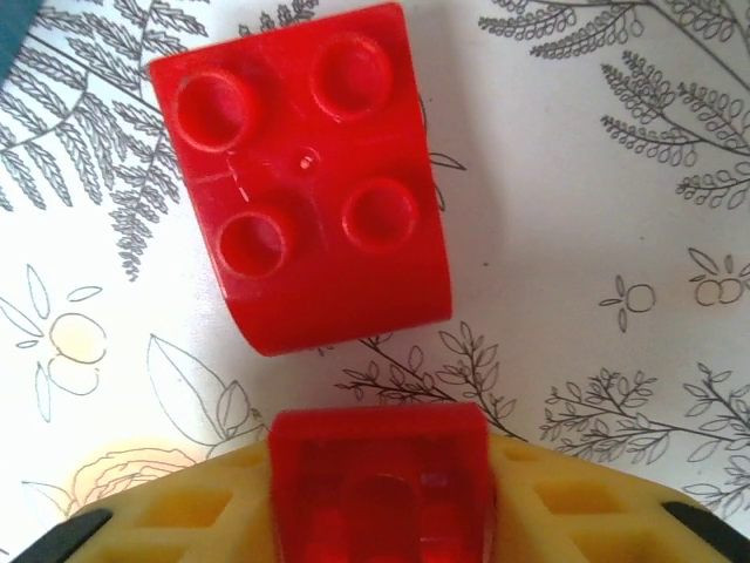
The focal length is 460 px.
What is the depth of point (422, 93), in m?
0.073
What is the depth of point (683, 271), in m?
0.083
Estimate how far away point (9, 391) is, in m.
0.088
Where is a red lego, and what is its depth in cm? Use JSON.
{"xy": [295, 128], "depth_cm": 5.7}
